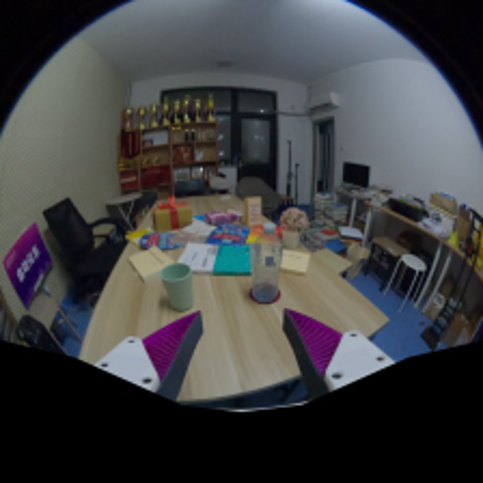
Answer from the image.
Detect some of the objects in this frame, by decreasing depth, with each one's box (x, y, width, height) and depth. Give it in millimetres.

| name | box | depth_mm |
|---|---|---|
| black office chair | [235, 177, 47, 41] | 3067 |
| gold trophy | [123, 108, 11, 24] | 2420 |
| black computer monitor | [343, 162, 28, 26] | 2411 |
| black office chair | [175, 179, 30, 17] | 2383 |
| yellow gift box | [153, 196, 39, 37] | 910 |
| teal notebook | [213, 246, 37, 30] | 669 |
| green cup | [162, 263, 32, 47] | 484 |
| clear plastic bottle | [250, 222, 32, 82] | 435 |

